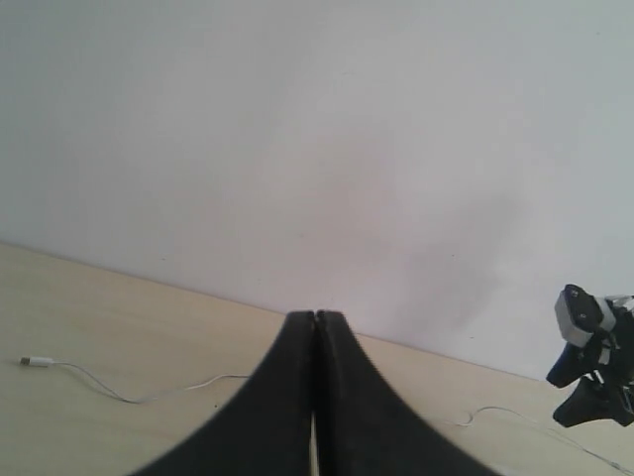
Range to pixel (523, 335)?
Measured from the camera, pixel (523, 335) is 31.9 inches away.

Range to pixel (608, 124)?
Measured from the camera, pixel (608, 124) is 27.0 inches away.

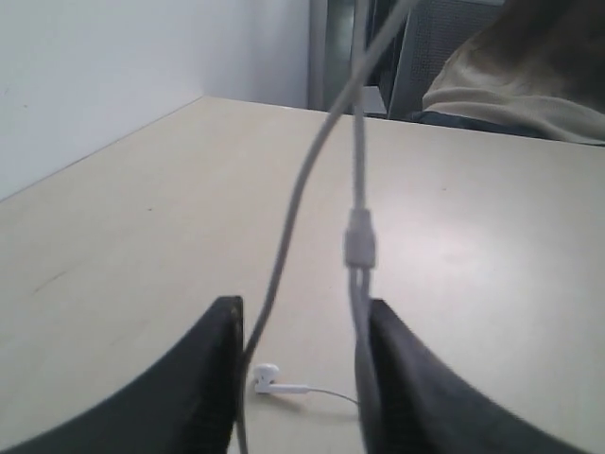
Range to pixel (110, 129)?
Measured from the camera, pixel (110, 129) is 23.4 inches away.

Range to pixel (267, 184)?
Measured from the camera, pixel (267, 184) is 20.0 inches away.

